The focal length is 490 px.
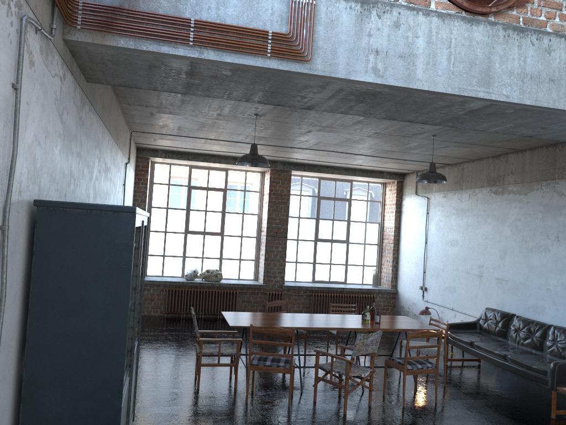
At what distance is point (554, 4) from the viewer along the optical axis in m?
4.43

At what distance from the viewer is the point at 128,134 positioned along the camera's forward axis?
29.4ft

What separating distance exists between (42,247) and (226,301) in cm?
925

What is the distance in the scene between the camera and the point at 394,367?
6644 millimetres

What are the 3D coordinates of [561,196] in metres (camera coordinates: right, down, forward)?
(4.40, -0.25, 7.75)

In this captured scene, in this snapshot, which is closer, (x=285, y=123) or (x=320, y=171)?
(x=285, y=123)

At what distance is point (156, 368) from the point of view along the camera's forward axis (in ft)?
24.3

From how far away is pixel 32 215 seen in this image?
2.93 meters

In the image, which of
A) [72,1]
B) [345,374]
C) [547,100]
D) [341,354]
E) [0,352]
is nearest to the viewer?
[0,352]

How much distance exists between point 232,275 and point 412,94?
9295 mm

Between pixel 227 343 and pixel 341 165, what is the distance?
533 centimetres

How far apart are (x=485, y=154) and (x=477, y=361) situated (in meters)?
3.86

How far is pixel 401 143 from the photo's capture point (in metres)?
8.84

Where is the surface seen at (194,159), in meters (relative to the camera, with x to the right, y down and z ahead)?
(-2.12, -1.27, 11.71)

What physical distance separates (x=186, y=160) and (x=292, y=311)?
456 cm

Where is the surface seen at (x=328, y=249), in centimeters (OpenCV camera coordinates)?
(124, 100, 1337)

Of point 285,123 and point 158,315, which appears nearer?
point 285,123

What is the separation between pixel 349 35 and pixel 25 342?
10.3ft

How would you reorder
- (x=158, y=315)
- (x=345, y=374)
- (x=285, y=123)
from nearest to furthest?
(x=345, y=374)
(x=285, y=123)
(x=158, y=315)

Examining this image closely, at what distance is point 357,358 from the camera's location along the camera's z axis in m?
6.59

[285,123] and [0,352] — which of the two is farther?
[285,123]

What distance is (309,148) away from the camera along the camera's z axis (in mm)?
9939

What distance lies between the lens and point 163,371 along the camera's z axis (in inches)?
286
